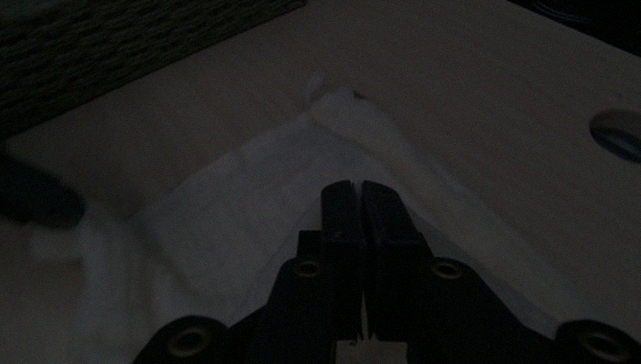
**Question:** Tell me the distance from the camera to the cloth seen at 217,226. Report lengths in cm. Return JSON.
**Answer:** {"estimate_cm": 22.0}

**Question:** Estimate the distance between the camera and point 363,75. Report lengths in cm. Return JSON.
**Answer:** {"estimate_cm": 29.1}

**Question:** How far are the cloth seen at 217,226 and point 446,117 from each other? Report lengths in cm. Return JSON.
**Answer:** {"estimate_cm": 17.3}

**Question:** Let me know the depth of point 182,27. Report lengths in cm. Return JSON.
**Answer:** {"estimate_cm": 30.1}

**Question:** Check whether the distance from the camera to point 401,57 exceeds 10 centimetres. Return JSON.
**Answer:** {"estimate": true}

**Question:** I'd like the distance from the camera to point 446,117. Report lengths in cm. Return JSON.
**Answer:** {"estimate_cm": 25.9}

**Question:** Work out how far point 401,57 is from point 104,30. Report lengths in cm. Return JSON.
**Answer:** {"estimate_cm": 23.1}

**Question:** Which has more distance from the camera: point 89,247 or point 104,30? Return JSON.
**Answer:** {"estimate": "point 104,30"}

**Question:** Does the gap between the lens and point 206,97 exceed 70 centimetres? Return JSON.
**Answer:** {"estimate": false}

